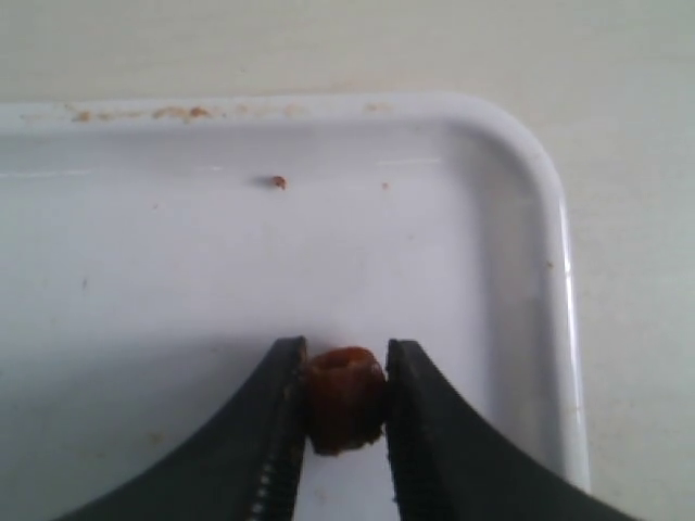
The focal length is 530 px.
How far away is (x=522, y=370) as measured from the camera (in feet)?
0.438

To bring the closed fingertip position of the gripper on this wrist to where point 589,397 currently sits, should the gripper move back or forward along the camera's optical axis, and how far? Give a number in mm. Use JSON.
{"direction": "forward", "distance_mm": 19}

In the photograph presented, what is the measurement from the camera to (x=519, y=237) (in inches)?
5.29

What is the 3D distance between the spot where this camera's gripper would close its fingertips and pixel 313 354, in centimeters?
1.6

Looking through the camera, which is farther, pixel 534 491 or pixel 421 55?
pixel 421 55

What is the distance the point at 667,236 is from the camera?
14.3 centimetres

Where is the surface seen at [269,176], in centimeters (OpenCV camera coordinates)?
(-1.9, -1.5, 13.3)

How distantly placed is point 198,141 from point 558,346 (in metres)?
0.100

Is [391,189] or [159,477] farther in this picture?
[391,189]

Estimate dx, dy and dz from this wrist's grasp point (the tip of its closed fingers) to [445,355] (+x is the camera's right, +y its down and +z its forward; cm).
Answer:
(2.4, -0.2, 1.5)

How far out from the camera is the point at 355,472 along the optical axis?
13.1 centimetres

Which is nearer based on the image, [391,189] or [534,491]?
[534,491]

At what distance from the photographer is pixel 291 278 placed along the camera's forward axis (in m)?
0.133

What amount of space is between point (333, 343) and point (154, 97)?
76mm

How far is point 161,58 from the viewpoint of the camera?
0.135 meters

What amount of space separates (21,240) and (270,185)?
0.060m

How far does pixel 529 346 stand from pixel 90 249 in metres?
0.109

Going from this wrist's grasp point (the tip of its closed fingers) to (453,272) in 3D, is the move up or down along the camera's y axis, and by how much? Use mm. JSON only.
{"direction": "up", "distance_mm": 22}

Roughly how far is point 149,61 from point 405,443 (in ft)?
0.352

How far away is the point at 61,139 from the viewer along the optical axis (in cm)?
12.5

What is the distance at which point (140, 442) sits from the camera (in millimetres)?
127

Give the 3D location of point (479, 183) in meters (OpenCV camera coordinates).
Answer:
(0.034, -0.013, 0.136)

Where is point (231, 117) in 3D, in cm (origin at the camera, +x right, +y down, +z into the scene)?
(-2.7, -2.8, 12.6)

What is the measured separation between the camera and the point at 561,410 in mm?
129

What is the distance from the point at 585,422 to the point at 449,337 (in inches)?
1.62
